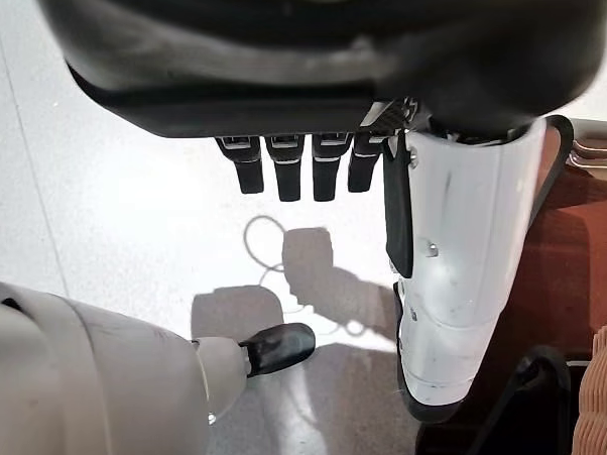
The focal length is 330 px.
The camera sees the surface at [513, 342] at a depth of 50cm.
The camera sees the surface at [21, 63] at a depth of 60cm.
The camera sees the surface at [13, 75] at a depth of 59cm.
